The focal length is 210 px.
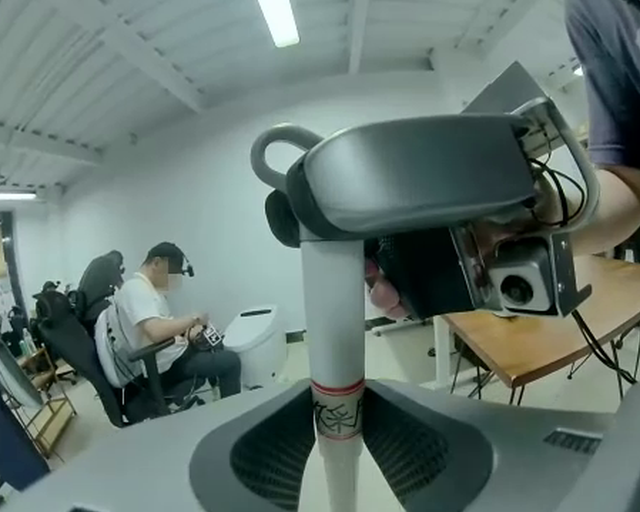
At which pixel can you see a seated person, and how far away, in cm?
(158, 324), 84.5 cm

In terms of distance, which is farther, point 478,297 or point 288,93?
point 288,93

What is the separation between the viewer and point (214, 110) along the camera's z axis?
2.084 metres

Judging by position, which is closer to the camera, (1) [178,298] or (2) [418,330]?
(2) [418,330]

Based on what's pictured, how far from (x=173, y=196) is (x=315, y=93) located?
192.0 centimetres

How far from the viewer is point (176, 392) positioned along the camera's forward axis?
899 mm

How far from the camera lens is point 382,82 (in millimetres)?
1911

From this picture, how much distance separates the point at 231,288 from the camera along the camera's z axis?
2.247 m

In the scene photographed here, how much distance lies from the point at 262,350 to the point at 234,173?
1744mm

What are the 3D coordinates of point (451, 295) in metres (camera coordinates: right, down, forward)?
(0.081, 0.024, 0.118)

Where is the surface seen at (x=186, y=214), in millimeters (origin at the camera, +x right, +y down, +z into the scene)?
(-1495, -469, 2211)

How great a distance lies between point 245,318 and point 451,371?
1.648m

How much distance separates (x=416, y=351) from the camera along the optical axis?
1588mm

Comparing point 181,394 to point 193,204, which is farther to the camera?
point 193,204

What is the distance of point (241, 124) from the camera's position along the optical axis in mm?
2075

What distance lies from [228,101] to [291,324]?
8.414ft

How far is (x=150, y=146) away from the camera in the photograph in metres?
2.176

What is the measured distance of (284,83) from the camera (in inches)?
78.76

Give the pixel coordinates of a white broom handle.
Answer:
[332, 335]
